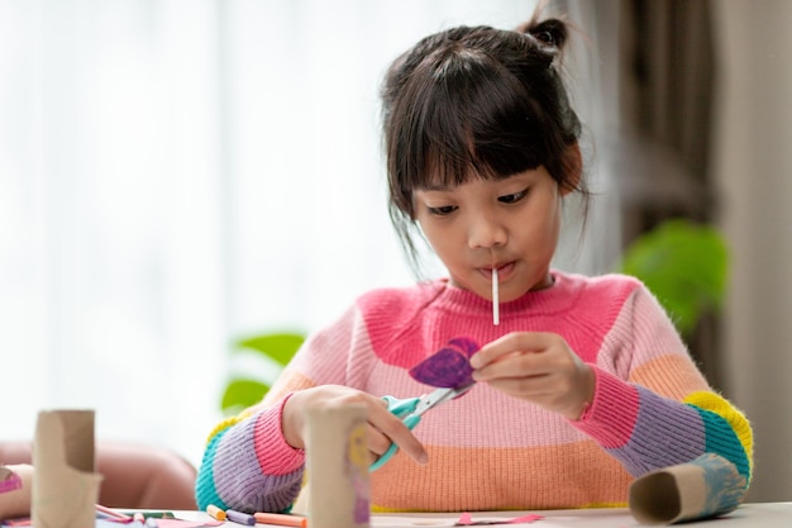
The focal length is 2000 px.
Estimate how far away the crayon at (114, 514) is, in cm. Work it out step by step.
Edges: (95, 506), (131, 520)
Actual size ≈ 3.3 cm
Apparent size = √((131 − 95)² + (520 − 506)²) = 39 px
Depth = focal length × actual size ÷ apparent size = 2000 × 3.3 ÷ 39 = 169.2 cm
